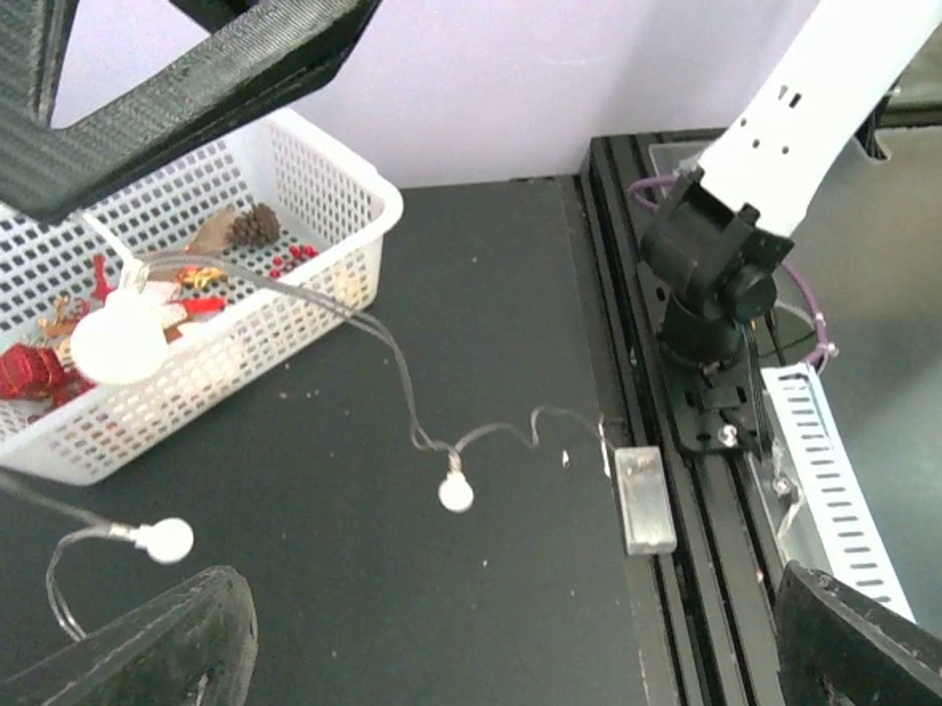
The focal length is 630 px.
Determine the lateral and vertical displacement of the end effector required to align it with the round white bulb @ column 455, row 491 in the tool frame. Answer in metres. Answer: Left by 0.046m / down by 0.190m
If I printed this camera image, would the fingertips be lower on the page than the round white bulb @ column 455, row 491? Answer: Yes
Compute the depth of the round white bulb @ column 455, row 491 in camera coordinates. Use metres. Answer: ~0.450m
